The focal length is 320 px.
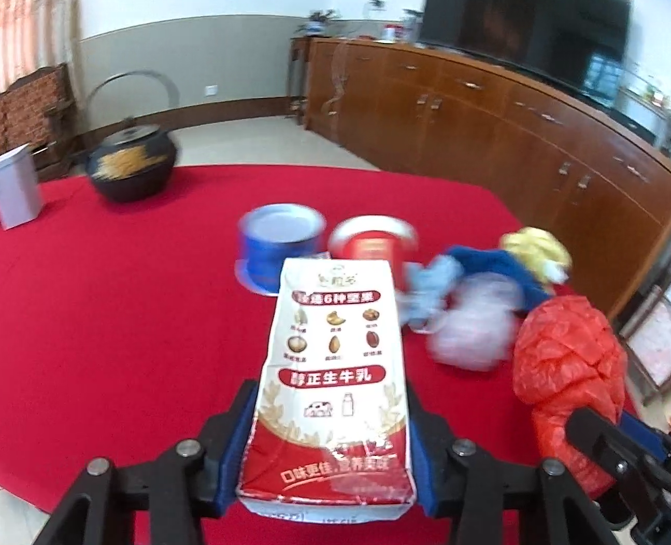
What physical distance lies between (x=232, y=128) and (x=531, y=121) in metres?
2.097

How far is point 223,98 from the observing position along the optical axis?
2.266m

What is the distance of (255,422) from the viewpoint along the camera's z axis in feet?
0.295

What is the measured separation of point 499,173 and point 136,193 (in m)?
1.275

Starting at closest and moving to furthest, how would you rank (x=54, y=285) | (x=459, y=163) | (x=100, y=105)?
(x=54, y=285), (x=459, y=163), (x=100, y=105)

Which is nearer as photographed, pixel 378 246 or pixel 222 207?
pixel 378 246

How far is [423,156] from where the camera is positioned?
148.2 centimetres

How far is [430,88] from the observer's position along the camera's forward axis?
129.2 cm

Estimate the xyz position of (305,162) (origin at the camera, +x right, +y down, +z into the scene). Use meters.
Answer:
(-0.165, -0.633, 1.741)

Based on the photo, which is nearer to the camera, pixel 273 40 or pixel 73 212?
pixel 73 212

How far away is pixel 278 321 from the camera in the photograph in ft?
0.398

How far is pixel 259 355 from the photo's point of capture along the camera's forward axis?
228 mm

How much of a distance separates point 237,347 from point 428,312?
0.157 m

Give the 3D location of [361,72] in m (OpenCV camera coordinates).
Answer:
(0.163, -1.210, 1.624)

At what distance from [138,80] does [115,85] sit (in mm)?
183

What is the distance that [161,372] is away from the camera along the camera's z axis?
202 mm

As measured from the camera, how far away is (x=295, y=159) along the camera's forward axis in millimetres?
1765

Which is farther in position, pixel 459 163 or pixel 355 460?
pixel 459 163

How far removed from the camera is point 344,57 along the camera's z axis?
1686 mm

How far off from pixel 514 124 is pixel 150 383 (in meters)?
1.366

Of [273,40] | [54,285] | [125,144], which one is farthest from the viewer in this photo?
[273,40]

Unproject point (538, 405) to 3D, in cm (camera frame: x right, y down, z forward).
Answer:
(9.8, 6.0, 11.8)
